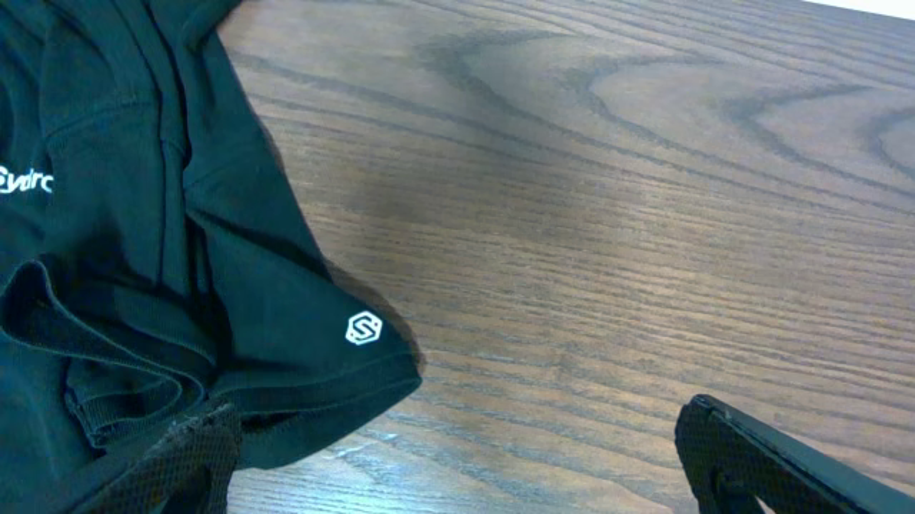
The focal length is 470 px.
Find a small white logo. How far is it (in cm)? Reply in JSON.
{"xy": [363, 330], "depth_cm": 23.9}
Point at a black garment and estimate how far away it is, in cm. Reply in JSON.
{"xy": [176, 309], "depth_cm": 22.0}
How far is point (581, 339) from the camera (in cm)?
26.4
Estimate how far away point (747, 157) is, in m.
0.301
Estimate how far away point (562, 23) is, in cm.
31.2
